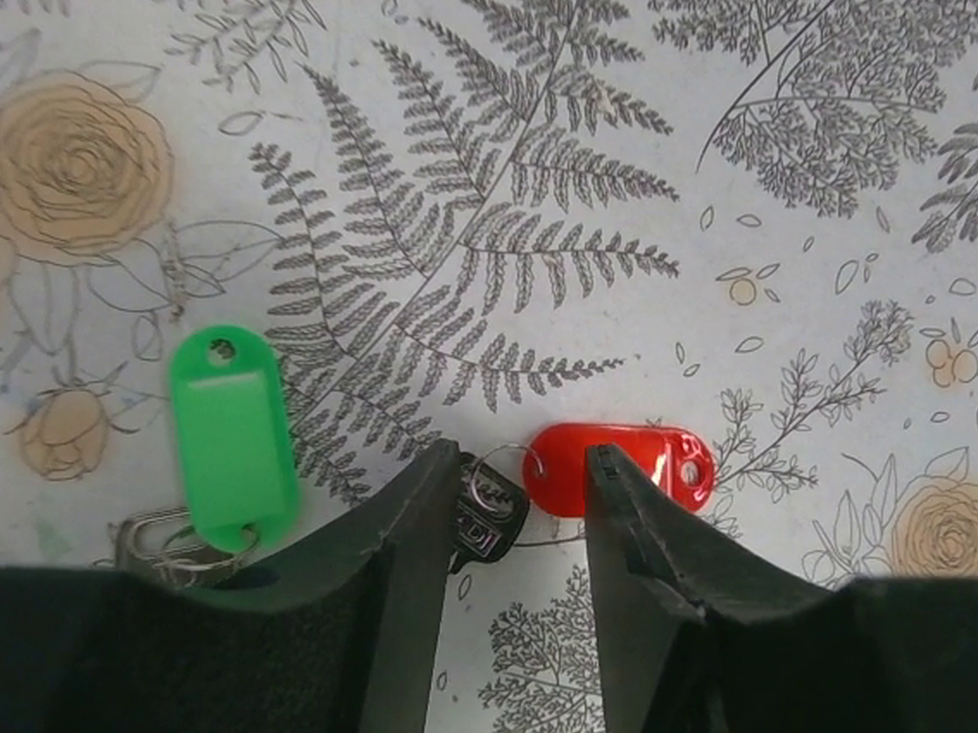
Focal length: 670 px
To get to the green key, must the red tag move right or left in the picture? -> left
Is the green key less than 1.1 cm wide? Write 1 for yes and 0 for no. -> 0
